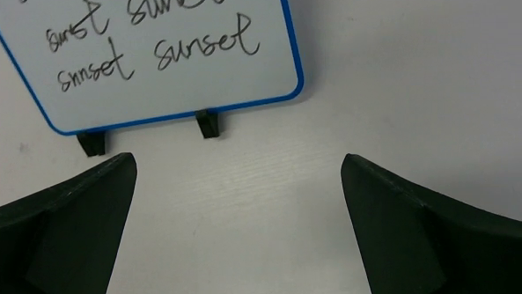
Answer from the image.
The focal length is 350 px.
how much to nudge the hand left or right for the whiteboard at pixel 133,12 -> Left: 93 millimeters.
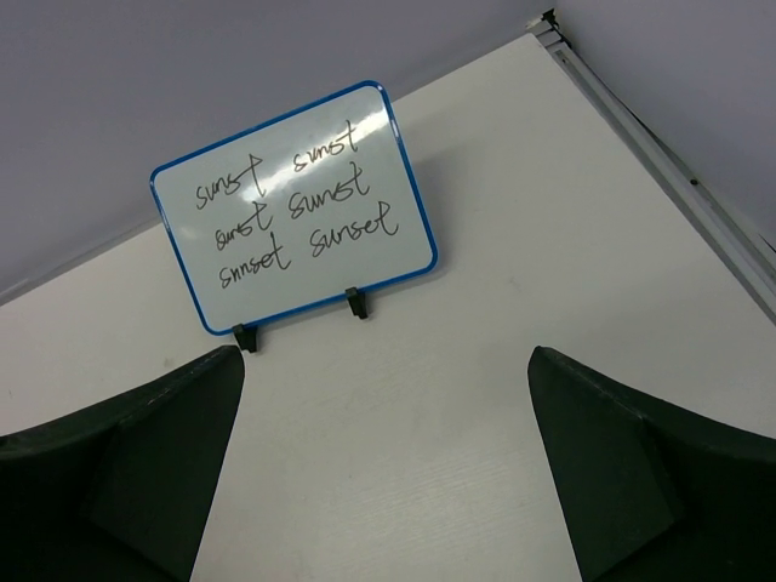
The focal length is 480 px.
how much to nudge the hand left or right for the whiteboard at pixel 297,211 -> Left: 95 millimeters.
